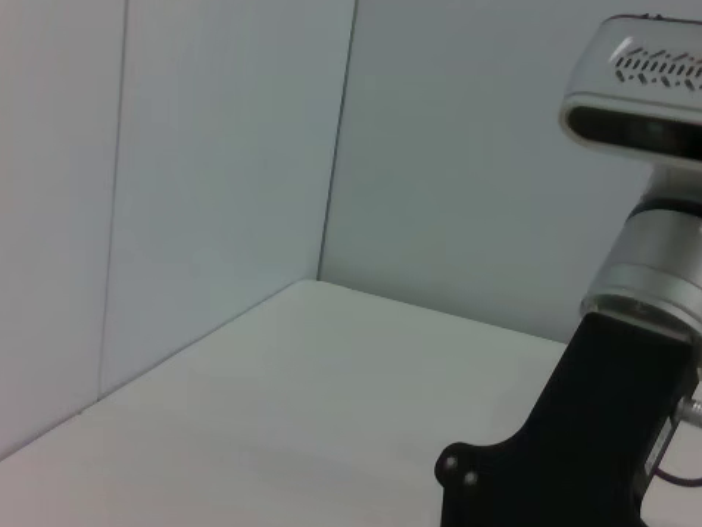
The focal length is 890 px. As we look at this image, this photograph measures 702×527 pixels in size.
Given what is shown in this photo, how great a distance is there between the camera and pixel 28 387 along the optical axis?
55.8 centimetres

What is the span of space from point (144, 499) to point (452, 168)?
0.490m

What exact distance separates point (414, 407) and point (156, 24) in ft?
1.138

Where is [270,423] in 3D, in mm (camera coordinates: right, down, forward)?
(-58, 115, 649)

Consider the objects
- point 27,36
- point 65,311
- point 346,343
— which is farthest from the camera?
point 346,343

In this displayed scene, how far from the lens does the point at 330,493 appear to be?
572 mm

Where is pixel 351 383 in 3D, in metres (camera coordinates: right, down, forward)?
(0.000, 0.098, 0.734)

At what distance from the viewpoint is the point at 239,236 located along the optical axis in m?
0.774

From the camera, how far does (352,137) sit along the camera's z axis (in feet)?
3.037

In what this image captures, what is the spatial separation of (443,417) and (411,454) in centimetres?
7.0

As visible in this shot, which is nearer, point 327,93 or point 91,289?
point 91,289

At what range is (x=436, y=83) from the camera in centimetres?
88.3

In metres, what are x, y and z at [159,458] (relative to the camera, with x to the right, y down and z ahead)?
(-0.123, 0.125, 0.580)

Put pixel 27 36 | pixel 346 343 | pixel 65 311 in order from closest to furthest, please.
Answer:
pixel 27 36
pixel 65 311
pixel 346 343

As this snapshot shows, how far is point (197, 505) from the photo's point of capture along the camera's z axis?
0.539m

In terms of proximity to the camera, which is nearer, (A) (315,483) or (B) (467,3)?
(A) (315,483)

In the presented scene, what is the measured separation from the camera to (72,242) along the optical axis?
1.831 ft

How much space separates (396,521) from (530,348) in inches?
14.22

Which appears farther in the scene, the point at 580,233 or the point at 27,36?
the point at 580,233

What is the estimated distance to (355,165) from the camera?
3.062 feet

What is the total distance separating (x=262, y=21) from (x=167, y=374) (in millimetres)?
288

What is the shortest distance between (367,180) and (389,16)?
0.546 ft

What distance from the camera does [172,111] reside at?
62.3cm
